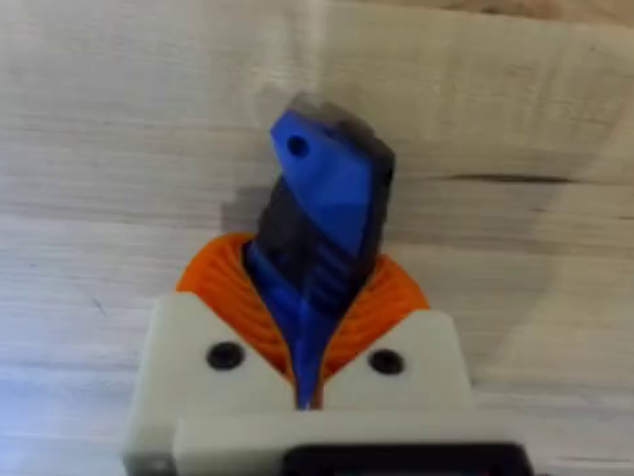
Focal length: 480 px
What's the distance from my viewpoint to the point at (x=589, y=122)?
0.192 m
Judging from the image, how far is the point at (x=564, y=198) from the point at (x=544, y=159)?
0.022 m
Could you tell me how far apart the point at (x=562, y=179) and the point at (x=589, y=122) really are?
0.024 m
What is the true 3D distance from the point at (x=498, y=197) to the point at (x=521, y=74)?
0.050 m
